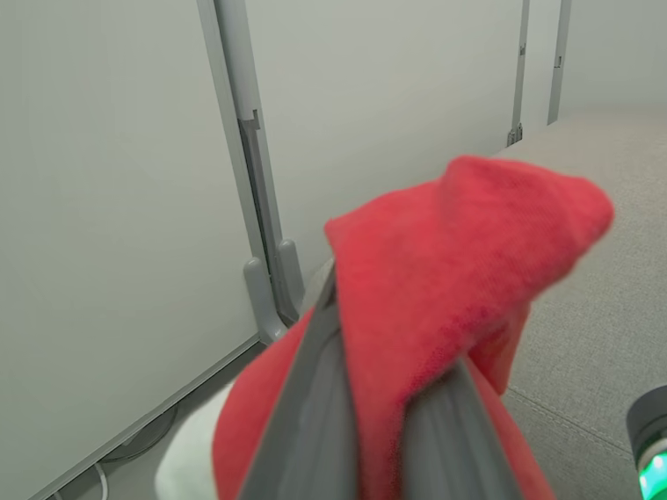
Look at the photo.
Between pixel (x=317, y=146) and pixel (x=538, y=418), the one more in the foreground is pixel (x=538, y=418).
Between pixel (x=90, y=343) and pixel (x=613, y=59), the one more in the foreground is pixel (x=90, y=343).
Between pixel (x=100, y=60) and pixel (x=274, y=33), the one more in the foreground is pixel (x=100, y=60).
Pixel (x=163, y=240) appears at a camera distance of 68.3 centimeters.
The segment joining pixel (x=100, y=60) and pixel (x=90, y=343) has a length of 38.7 centimeters.
